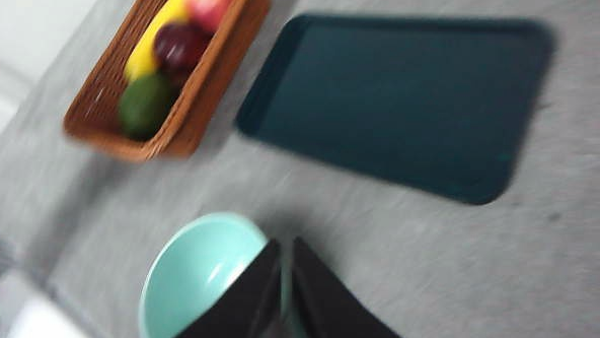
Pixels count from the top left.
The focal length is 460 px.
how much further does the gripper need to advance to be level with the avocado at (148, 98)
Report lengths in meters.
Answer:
Something like 0.363 m.
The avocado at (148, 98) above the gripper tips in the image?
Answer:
Yes.
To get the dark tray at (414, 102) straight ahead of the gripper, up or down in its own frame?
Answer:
To aim directly at the dark tray at (414, 102), the end effector must shift, in its own frame, down.
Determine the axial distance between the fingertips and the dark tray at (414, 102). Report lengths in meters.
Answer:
I'd say 0.269 m.
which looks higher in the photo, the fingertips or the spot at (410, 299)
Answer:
The fingertips are higher in the photo.
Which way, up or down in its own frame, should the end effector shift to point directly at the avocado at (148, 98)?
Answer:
In the gripper's frame, the vertical direction toward the avocado at (148, 98) is down.
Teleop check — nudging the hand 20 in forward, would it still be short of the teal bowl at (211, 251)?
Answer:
No
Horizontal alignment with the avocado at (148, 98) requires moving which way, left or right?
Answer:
I'd say left.
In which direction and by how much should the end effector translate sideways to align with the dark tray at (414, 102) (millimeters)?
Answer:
Maybe 110 mm to the right.
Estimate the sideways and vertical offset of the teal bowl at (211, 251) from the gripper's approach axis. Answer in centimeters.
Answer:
The gripper should go 6.2 cm to the left and 15.5 cm down.
